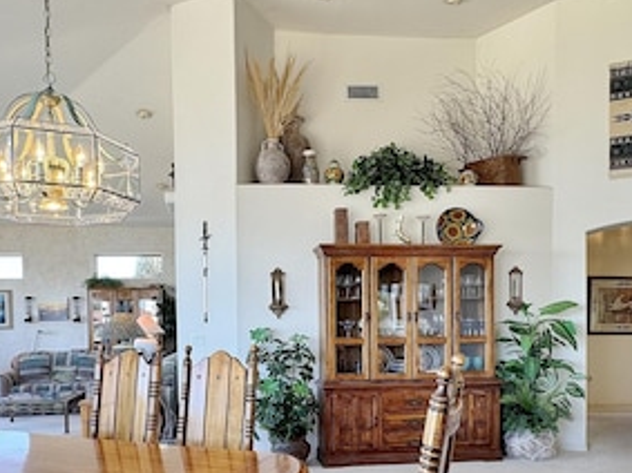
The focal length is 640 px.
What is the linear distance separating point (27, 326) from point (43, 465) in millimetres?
8372

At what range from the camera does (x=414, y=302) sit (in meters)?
5.24

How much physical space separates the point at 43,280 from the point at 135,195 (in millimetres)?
7778

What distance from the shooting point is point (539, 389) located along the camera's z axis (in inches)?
213

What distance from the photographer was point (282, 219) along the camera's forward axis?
17.5 feet

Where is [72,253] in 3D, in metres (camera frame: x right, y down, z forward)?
(-3.90, 0.32, 10.03)

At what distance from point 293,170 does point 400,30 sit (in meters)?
1.75

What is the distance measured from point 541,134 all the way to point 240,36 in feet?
9.04

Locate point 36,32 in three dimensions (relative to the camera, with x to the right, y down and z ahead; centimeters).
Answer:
(-219, -154, 516)

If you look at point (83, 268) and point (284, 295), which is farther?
point (83, 268)

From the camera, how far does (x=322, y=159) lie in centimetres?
622

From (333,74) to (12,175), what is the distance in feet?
14.1

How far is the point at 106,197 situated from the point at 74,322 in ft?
25.7

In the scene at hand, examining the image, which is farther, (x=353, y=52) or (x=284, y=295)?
(x=353, y=52)

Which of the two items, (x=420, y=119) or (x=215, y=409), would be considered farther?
(x=420, y=119)

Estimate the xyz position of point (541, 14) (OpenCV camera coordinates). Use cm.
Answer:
(194, -186, 606)

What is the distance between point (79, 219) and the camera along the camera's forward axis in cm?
337

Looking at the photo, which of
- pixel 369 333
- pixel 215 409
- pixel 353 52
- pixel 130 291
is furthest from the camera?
pixel 130 291

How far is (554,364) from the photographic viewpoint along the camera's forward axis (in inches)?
211

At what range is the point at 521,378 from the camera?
207 inches

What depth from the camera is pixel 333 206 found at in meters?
5.43

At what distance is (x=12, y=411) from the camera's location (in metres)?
7.13

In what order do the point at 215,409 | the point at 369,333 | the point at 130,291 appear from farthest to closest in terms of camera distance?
the point at 130,291, the point at 369,333, the point at 215,409
